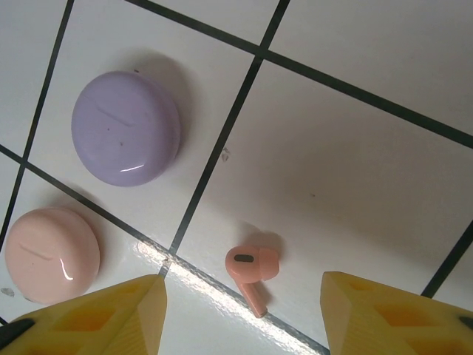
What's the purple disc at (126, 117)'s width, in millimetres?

47

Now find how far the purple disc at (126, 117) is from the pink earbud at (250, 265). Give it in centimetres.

7.7

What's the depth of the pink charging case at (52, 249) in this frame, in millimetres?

136

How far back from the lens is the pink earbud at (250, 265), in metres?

0.116

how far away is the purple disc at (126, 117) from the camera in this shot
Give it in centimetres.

11.6

